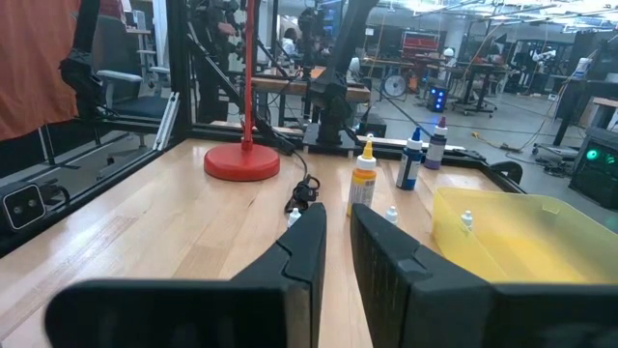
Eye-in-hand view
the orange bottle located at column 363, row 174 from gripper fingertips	34.8 centimetres.
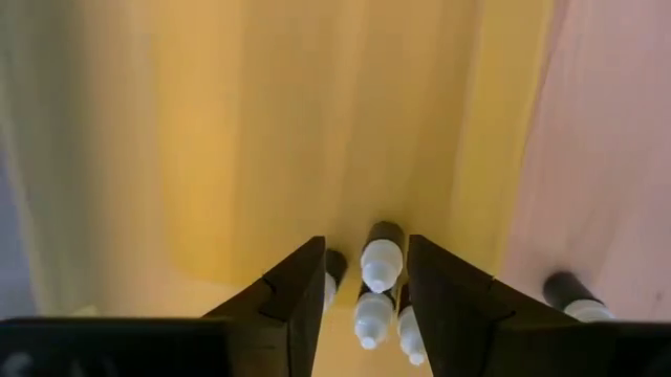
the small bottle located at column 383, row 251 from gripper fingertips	3.3 centimetres.
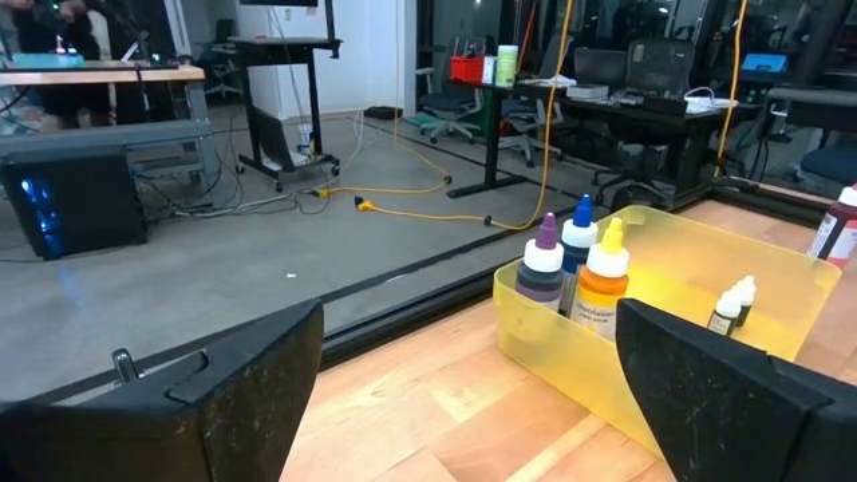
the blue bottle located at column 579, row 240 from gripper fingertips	25.7 centimetres.
